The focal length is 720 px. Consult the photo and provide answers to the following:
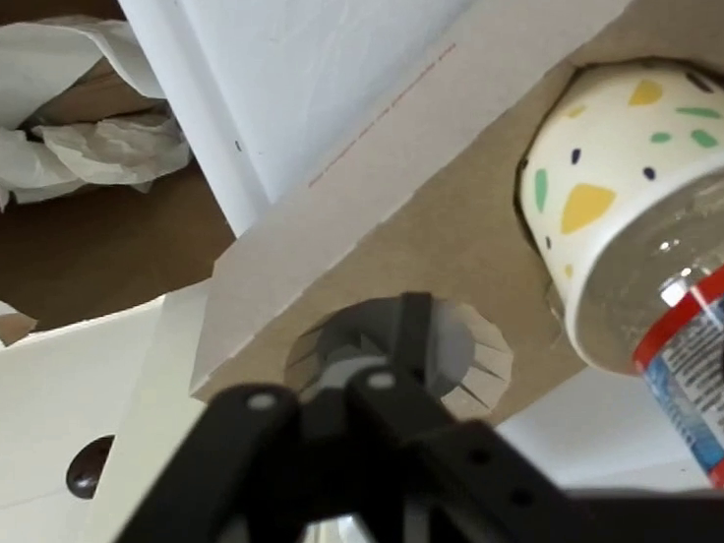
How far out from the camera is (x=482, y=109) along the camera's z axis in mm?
210

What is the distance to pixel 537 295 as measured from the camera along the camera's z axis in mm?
247

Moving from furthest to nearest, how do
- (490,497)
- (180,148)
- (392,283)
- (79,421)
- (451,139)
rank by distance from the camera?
1. (79,421)
2. (180,148)
3. (392,283)
4. (451,139)
5. (490,497)

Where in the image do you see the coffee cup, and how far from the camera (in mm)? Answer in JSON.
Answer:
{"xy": [607, 160], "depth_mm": 178}

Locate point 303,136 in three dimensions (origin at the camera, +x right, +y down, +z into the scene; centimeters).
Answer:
(-2.3, -5.4, 29.3)

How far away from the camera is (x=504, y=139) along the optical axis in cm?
20.5

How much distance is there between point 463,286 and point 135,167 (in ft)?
1.19

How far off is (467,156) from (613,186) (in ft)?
0.16

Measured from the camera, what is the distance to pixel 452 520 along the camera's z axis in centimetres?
8.8

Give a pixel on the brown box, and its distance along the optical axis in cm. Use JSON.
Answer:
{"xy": [440, 239], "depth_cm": 22.8}

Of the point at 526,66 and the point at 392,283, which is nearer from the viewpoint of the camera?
the point at 526,66

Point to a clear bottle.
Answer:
[704, 384]

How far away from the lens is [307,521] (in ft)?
0.39

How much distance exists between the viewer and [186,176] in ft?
2.04

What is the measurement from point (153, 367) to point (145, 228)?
0.359 ft

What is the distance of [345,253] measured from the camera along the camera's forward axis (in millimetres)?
228

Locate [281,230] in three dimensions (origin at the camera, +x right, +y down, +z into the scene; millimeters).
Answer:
(-29, -15, 275)

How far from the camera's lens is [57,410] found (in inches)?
30.94

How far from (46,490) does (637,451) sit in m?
0.55

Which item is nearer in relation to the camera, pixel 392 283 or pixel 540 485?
pixel 540 485
